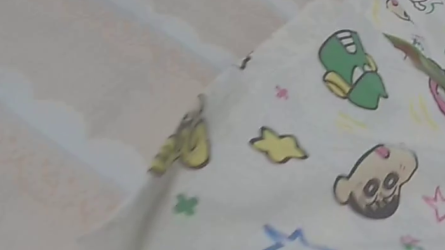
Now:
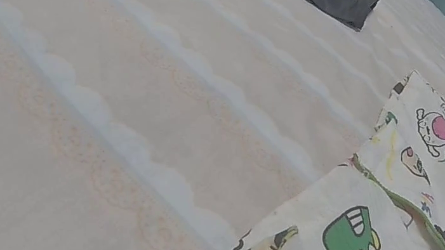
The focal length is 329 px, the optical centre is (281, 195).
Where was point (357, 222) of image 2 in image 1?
[348, 42]
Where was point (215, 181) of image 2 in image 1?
[215, 23]
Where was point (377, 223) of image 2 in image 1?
[369, 48]
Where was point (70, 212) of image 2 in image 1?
[92, 53]
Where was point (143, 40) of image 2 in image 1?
out of view
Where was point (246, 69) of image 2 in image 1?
out of view
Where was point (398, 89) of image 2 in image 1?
out of view
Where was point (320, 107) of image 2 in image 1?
out of view
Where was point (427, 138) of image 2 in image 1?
out of view
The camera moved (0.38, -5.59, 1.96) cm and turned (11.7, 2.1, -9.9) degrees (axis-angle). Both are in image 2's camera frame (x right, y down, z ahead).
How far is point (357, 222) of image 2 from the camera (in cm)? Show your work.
Match in image 1: (348, 42)
Lens distortion: too large to triangulate
Depth ≈ 17.1 cm
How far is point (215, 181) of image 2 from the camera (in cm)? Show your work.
Match in image 1: (215, 23)
Lens distortion: too large to triangulate
Depth ≈ 15.8 cm
